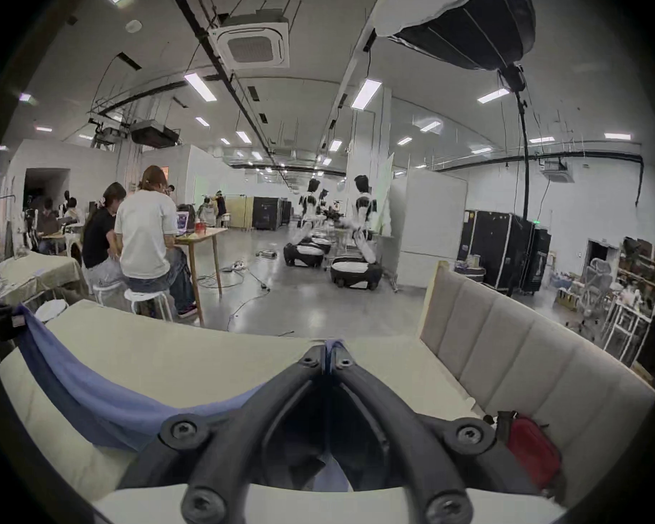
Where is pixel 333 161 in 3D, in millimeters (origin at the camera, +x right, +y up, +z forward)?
(217, 3614, 6706)

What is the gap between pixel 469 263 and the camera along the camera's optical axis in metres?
3.044

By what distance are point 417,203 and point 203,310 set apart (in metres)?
2.869

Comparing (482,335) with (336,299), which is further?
(336,299)

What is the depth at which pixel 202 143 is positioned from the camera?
5.617 metres

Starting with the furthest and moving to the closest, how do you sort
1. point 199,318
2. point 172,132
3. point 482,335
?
point 172,132
point 199,318
point 482,335

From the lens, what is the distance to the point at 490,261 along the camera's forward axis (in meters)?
2.842

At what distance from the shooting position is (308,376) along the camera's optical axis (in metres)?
0.082

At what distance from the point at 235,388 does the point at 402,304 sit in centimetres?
220.9

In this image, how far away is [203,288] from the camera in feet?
7.081

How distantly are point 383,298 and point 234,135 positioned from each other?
23.888ft

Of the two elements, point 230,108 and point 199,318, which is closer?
point 199,318

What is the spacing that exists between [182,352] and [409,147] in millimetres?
7532

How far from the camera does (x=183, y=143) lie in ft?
16.483

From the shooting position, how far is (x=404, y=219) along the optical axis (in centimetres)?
261.6

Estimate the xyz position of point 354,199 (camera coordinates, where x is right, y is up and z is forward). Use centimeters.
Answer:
(36.3, 82.7, 259.6)

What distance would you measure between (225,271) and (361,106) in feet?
13.616

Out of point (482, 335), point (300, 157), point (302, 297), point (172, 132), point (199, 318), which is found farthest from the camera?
point (300, 157)

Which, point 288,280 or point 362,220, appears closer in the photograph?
point 362,220

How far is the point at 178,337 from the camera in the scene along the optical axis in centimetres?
65.0

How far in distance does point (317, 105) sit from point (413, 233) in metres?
5.409

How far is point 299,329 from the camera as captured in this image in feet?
5.550

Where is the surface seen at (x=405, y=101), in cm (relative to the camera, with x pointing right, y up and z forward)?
(239.0, 498.5, 467.8)
